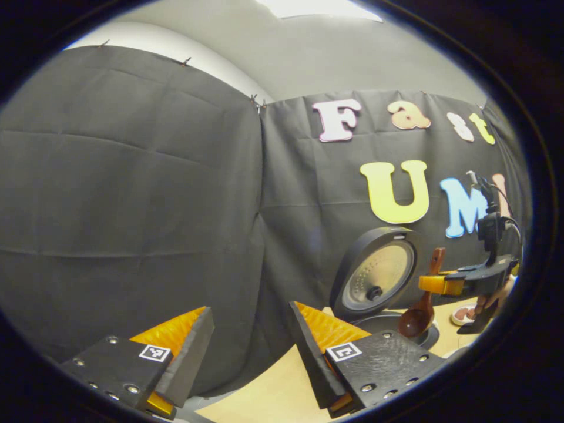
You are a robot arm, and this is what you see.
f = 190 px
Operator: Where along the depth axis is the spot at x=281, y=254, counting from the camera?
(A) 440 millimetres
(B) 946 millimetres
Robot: B
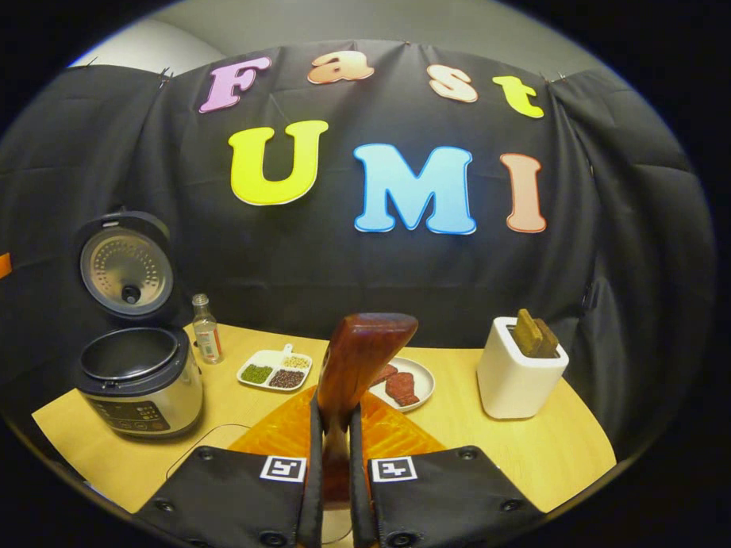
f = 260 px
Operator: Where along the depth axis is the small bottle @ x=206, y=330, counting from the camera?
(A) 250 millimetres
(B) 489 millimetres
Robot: B
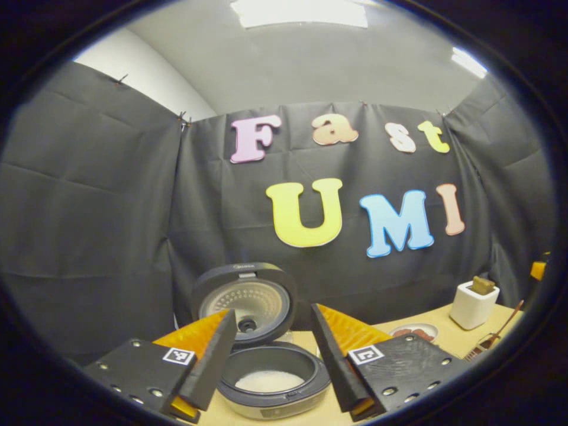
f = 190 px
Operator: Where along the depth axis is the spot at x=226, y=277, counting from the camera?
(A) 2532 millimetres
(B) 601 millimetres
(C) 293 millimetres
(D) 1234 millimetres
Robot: C
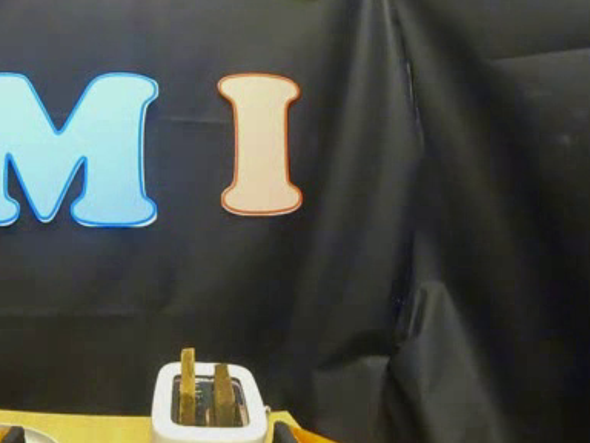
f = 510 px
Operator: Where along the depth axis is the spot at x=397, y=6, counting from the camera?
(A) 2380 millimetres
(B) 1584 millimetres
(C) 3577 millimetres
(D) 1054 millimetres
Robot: D
